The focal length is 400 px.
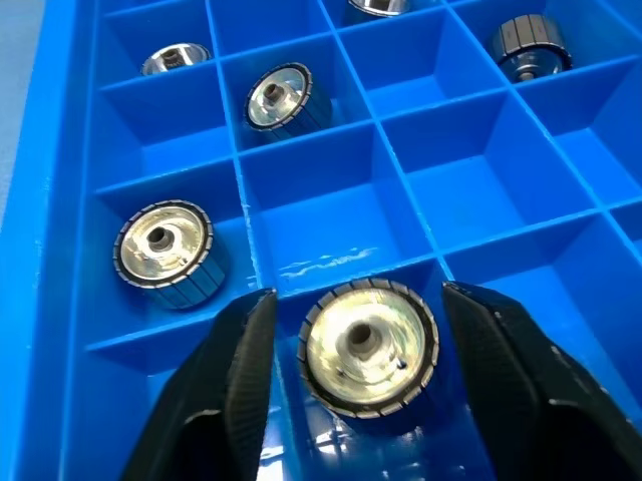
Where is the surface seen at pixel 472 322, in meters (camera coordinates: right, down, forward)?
(0.034, 0.018, 0.091)

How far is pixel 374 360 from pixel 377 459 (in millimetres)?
39

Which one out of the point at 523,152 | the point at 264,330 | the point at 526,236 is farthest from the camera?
the point at 523,152

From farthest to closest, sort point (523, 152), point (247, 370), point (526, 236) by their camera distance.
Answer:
point (523, 152) → point (526, 236) → point (247, 370)

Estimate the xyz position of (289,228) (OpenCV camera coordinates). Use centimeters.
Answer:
(-1.5, -0.6, 15.8)

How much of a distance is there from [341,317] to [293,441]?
0.033 m

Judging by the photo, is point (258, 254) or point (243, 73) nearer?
point (258, 254)

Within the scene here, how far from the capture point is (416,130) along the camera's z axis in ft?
0.484

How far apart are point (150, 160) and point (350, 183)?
93mm

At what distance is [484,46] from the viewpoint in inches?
7.15

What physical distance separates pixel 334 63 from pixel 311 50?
0.040ft

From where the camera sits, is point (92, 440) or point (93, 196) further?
point (93, 196)

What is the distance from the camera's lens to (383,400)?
0.307 feet

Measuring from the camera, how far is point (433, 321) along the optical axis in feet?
0.337

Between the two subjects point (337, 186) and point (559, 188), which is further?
point (337, 186)

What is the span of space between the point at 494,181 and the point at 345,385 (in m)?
0.108

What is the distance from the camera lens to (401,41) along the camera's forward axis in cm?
17.5

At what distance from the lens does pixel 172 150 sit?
0.181 metres

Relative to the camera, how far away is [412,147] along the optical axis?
0.155 m

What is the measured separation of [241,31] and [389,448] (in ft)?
0.644

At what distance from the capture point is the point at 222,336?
0.264 ft

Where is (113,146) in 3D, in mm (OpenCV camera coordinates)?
(-84, -39, 154)

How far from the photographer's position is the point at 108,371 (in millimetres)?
112
